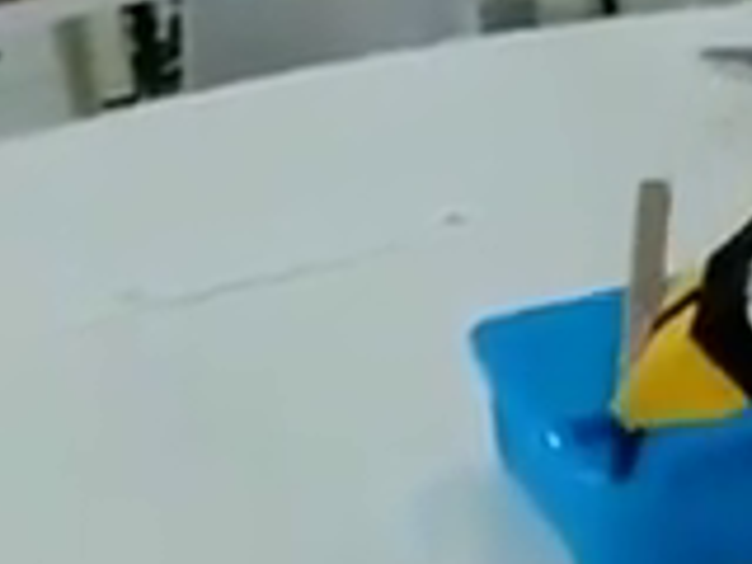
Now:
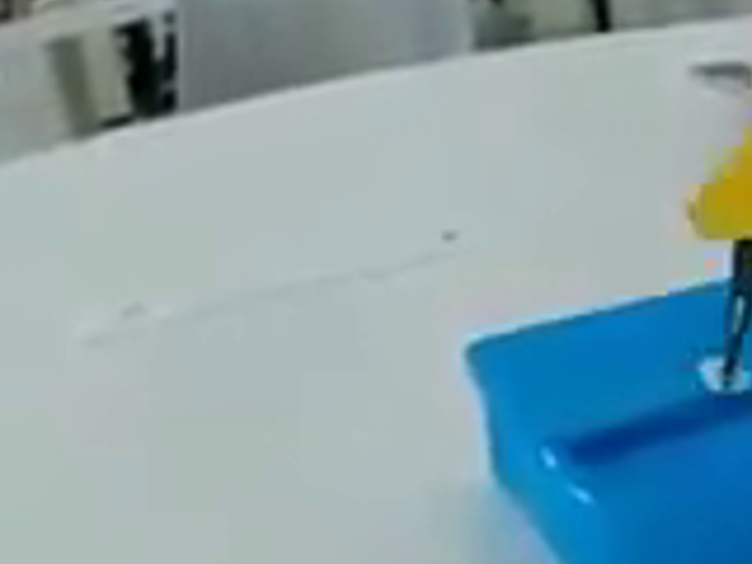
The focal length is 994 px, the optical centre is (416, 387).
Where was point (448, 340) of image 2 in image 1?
[453, 321]
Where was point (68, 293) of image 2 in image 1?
[71, 272]
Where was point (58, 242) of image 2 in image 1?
[62, 221]
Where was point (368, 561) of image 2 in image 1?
[371, 542]
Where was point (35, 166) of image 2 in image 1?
[36, 148]
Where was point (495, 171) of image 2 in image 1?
[501, 153]
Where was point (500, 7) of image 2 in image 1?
out of view
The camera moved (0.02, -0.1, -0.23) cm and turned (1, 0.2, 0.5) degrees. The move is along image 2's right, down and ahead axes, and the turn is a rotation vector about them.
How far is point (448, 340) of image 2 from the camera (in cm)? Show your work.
In image 1: (453, 321)
Lens distortion: small
Without the rotation = (453, 321) rotated by (-1, -0.2, -0.5) degrees = (449, 338)
Disparity in y = 338 - 340 = -2 px, too small to triangulate
Depth by eye ≈ 49.6 cm
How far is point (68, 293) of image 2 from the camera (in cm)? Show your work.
In image 1: (71, 272)
Lens distortion: too large to triangulate
Depth by eye ≈ 62.9 cm
